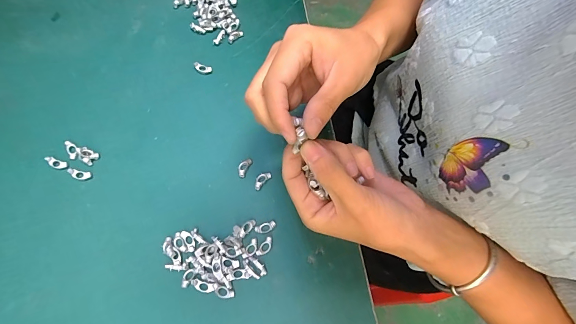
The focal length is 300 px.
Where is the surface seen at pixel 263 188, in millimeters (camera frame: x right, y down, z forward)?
(-25, 27, 304)

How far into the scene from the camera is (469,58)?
207 mm

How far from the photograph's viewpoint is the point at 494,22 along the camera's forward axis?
196 millimetres

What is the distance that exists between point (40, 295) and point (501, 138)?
0.39m

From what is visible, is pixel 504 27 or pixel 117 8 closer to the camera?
pixel 504 27

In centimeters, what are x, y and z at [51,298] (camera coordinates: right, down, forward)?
(-21.1, 12.1, 27.1)

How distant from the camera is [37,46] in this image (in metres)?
0.37

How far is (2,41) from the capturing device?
1.204 ft

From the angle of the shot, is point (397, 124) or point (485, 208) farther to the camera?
point (397, 124)

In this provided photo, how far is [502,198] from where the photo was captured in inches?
7.62

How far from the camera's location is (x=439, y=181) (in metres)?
0.24

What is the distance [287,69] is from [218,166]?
0.15 meters

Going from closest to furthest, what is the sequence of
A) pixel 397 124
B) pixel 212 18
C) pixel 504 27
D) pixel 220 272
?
pixel 504 27, pixel 220 272, pixel 397 124, pixel 212 18

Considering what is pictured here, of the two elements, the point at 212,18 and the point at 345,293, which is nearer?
the point at 345,293

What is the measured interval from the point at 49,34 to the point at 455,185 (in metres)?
0.47

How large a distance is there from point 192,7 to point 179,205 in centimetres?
25.0

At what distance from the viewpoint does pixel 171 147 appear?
12.60 inches

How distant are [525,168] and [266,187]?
206 mm

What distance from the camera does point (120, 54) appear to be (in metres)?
0.36

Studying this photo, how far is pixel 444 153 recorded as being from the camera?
22.9 centimetres

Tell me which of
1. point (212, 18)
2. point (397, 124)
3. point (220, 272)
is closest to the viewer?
point (220, 272)

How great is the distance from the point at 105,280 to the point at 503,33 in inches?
14.46

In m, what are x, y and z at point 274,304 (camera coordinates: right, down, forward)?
(-0.012, 0.127, 0.271)
